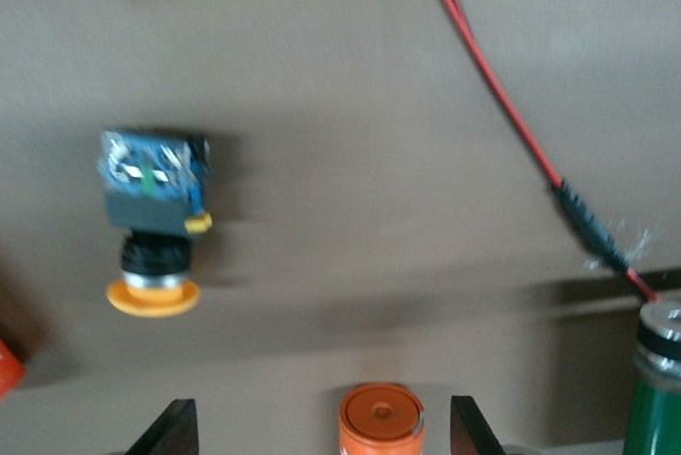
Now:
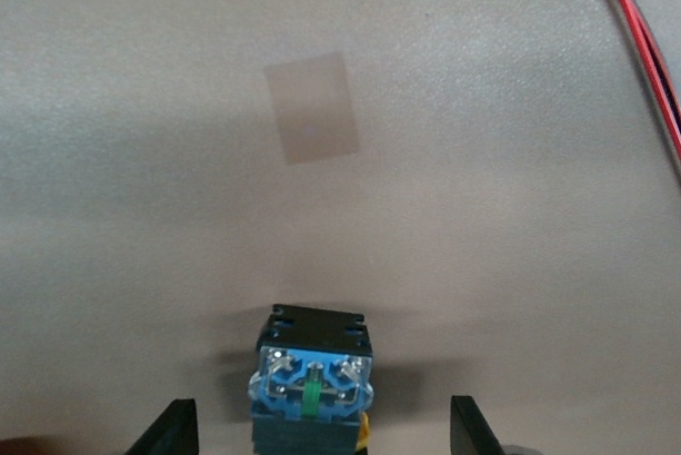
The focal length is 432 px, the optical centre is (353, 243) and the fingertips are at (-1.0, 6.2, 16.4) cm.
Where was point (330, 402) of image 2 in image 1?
[162, 184]
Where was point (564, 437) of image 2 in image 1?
[389, 253]
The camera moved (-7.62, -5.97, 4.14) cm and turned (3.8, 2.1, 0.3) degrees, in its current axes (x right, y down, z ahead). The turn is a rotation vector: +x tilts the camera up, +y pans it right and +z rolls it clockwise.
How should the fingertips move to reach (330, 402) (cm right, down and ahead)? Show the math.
Same point in image 1: (162, 184)
Lens distortion: small
Corrected for the turn = (162, 184) rotated by (-3.8, -2.1, -0.3) degrees = (144, 213)
Shift in y = 213 - 402 = -189 px
Pixels from centre = 213 - 243 = -30 px
Depth = (focal length * move down - pixels from centre * move ahead) / shift = (432 * (-5.97) - (-30) * 4.14) / (-189) = (-2579.04 - (-124.2)) / (-189) = -2454.84 / (-189) = 13.0 cm
Right of the camera = (x - centre x) * depth / focal length = (330 - 353) * 13.0 / 432 = -0.7 cm
Down from the camera = (y - centre y) * depth / focal length = (402 - 243) * 13.0 / 432 = 4.8 cm
Offset = (right, down, depth) - fingertips = (-0.7, 4.8, 13.0) - (-1.0, 6.2, 16.4) = (0.3, -1.4, -3.4) cm
Between the fingers? maybe
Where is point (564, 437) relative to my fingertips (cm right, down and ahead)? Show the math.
Same point in image 1: (389, 253)
Lens distortion: small
Corrected for the turn = (389, 253) rotated by (-3.8, -2.1, -0.3) degrees = (373, 282)
Shift in x = 373 - 564 = -191 px
Pixels from centre = 373 - 353 = 20 px
Depth = (focal length * move right - pixels from centre * move ahead) / shift = (432 * (-7.62) - 20 * 4.14) / (-191) = (-3291.84 - 82.8) / (-191) = -3374.64 / (-191) = 17.7 cm
Right of the camera = (x - centre x) * depth / focal length = (564 - 353) * 17.7 / 432 = 8.6 cm
Down from the camera = (y - centre y) * depth / focal length = (437 - 243) * 17.7 / 432 = 7.9 cm
Offset = (right, down, depth) - fingertips = (8.6, 7.9, 17.7) - (-1.0, 6.2, 16.4) = (9.6, 1.7, 1.3) cm
Between the fingers? no
